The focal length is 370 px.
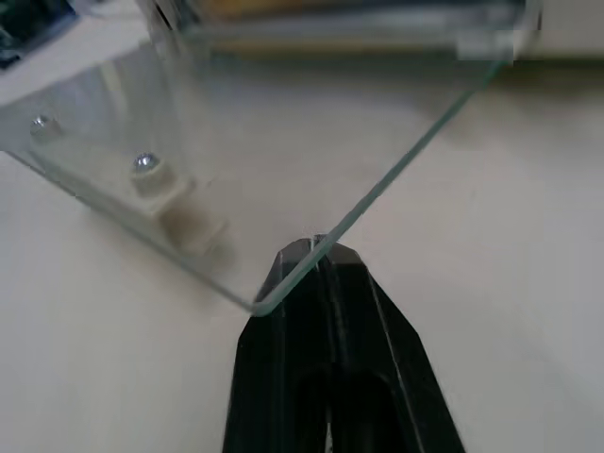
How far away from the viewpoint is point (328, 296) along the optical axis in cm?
6.7

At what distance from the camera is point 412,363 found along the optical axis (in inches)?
2.40

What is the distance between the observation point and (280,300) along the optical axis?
6.8 cm

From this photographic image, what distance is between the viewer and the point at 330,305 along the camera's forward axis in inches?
2.59

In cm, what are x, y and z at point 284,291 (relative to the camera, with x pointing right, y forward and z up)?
(-0.2, 7.0, -1.2)

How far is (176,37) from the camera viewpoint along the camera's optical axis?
10.30 inches

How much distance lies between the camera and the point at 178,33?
0.261 meters

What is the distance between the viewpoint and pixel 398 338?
64mm

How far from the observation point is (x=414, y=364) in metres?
0.061

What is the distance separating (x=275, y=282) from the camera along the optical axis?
72 millimetres
